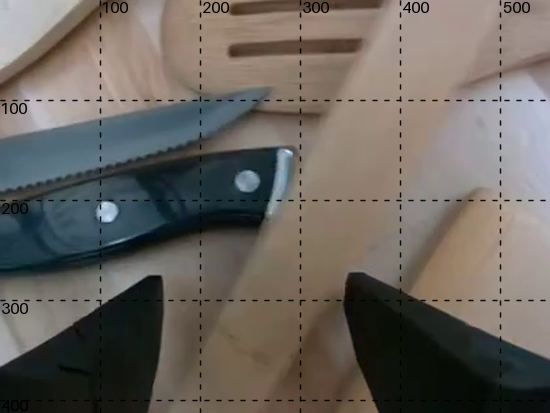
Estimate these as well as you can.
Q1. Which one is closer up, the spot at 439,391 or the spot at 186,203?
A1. The spot at 439,391 sits closer.

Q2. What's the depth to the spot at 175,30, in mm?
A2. 132 mm.

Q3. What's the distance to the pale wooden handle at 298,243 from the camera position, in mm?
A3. Roughly 110 mm from the viewpoint.

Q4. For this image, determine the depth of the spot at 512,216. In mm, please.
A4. That's 123 mm.

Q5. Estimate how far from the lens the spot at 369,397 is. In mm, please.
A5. I'd say 113 mm.

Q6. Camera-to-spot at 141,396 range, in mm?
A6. Close to 80 mm.

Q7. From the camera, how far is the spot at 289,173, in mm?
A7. Somewhere near 115 mm.

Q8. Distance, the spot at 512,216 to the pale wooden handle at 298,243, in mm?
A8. They're about 60 mm apart.

